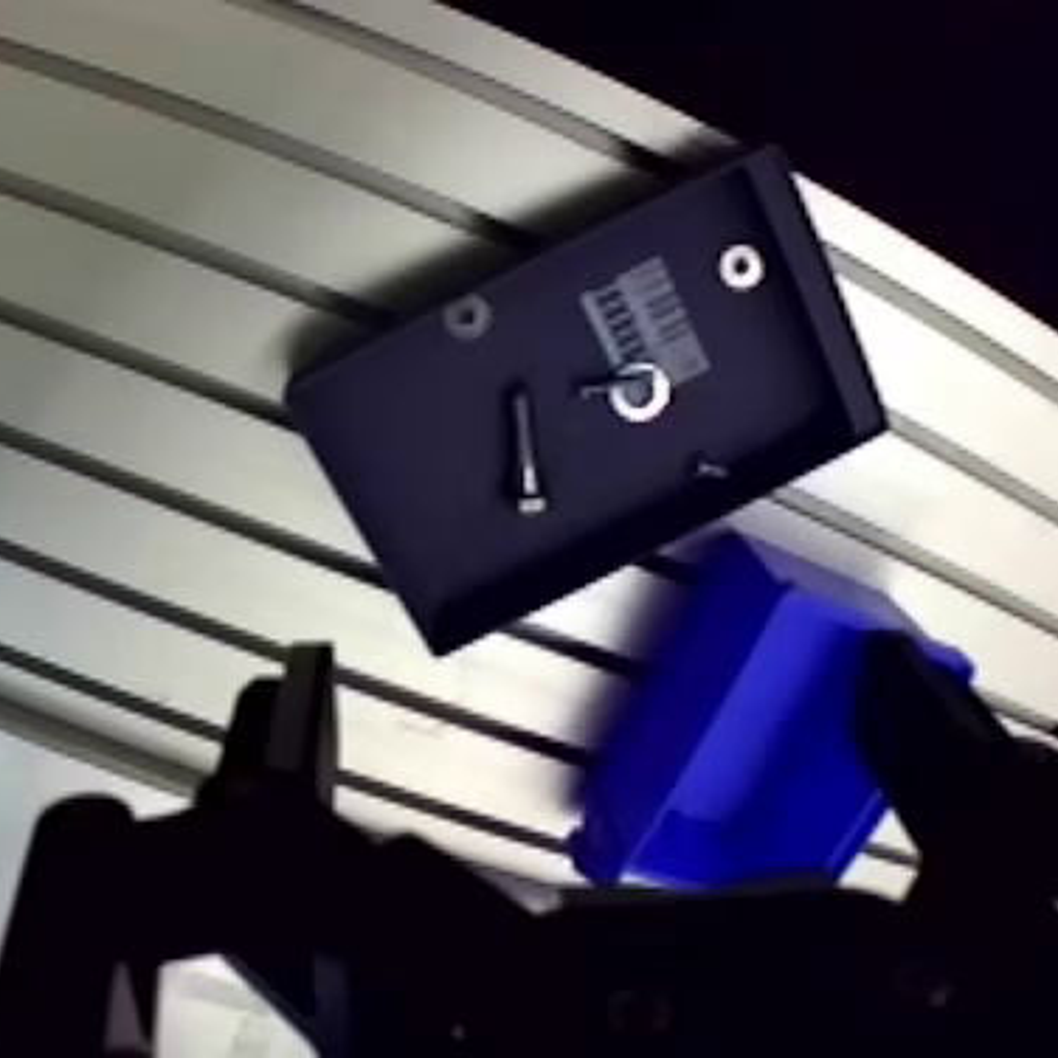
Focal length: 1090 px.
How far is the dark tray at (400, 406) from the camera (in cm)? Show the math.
Physical size ≈ 21.0 cm
Edges: (359, 522), (831, 284)
Apparent size = √((831 - 359)² + (522 - 284)²) = 529 px
Distance = focal length × physical size / apparent size = 1090 × 21.0 / 529 = 43.3 cm
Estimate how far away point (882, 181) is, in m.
1.294
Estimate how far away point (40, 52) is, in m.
0.378
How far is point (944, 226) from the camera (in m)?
1.316
